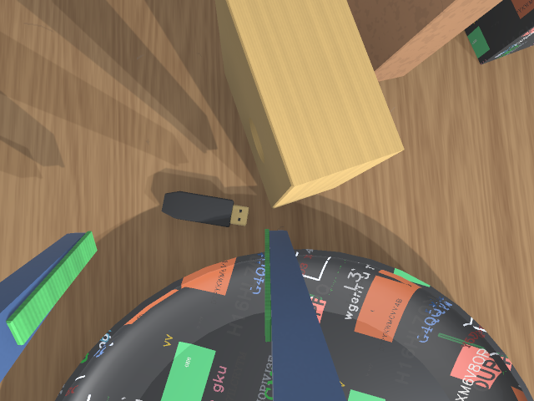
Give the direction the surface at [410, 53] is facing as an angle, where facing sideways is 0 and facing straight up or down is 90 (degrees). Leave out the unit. 0
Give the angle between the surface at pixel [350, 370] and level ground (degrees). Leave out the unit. 0
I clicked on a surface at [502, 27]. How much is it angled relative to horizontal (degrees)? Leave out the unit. 90
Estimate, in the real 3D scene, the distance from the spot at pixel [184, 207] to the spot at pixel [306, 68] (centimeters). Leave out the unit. 7.8
